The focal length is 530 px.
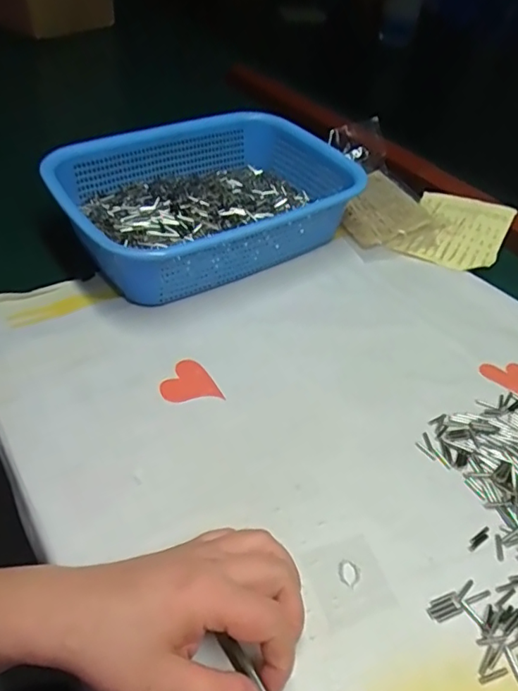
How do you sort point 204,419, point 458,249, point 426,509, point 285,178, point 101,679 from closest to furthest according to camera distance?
point 101,679, point 426,509, point 204,419, point 458,249, point 285,178

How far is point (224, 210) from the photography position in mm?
541

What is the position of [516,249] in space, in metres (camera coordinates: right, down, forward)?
(0.268, -0.100, 0.554)

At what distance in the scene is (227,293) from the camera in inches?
19.57

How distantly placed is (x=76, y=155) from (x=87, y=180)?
0.122 ft

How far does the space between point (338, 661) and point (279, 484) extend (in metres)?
0.109

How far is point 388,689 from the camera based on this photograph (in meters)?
0.281

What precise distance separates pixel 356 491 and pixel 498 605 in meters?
0.104

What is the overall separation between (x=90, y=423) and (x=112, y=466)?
45mm

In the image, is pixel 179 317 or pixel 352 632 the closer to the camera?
pixel 352 632

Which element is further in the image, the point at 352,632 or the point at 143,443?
the point at 143,443

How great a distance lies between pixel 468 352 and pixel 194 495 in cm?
26.5

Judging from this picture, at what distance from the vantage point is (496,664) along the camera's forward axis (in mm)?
292

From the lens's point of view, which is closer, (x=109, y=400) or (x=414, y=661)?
(x=414, y=661)

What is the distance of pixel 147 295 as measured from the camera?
471mm

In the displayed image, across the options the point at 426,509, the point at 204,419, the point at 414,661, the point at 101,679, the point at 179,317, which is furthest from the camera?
the point at 179,317

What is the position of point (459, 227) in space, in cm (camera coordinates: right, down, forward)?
(21.5, -12.7, 57.0)

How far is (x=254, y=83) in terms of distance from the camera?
1566mm

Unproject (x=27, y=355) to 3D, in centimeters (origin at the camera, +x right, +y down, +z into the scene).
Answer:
(-19.0, 0.8, 43.5)

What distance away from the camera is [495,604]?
31.4 cm

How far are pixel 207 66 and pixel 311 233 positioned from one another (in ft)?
3.535

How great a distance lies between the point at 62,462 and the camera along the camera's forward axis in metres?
0.364

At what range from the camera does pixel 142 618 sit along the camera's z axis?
24.8 centimetres
